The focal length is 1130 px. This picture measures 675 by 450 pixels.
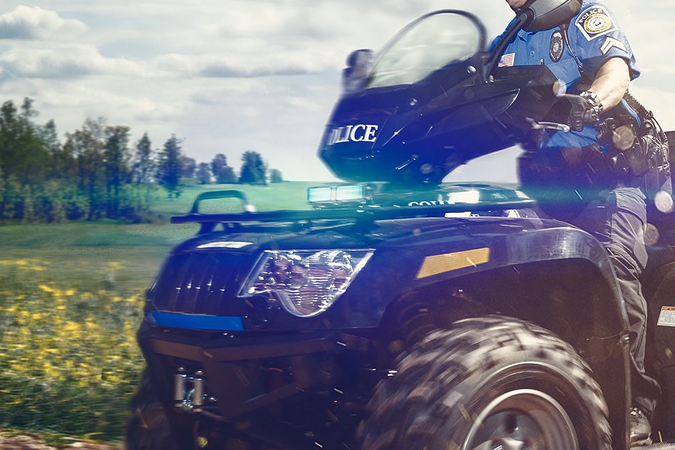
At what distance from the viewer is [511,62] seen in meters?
4.94

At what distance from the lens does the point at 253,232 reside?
4.31m

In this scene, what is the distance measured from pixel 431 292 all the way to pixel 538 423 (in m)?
0.61

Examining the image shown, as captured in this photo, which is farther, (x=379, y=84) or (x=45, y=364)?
(x=45, y=364)

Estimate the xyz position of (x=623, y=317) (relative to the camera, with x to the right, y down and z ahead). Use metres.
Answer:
(1.11, 0.36, 4.31)

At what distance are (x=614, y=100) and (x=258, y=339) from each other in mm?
1821

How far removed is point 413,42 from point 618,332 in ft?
4.57

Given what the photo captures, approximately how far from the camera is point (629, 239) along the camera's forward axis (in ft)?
15.1

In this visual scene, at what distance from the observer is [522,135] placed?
4.38 meters

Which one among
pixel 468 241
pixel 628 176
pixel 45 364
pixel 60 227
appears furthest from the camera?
pixel 60 227

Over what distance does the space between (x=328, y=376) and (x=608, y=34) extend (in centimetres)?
196

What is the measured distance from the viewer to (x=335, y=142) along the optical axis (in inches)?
177

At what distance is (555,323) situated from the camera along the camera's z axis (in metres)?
4.51

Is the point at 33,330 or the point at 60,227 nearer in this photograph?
the point at 33,330

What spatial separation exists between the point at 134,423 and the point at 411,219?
64.6 inches

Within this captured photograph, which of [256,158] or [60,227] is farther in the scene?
[60,227]

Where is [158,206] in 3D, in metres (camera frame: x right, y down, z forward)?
(-0.75, -0.07, 4.85)

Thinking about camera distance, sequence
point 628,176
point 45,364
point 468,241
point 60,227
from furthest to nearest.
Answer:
point 60,227, point 45,364, point 628,176, point 468,241

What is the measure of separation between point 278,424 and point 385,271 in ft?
2.45

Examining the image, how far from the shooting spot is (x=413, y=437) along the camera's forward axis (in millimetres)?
3589

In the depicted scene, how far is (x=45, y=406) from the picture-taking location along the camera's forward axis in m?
6.73

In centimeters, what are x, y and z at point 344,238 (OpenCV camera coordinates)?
(2, 5, 388)

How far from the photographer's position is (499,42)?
4300mm
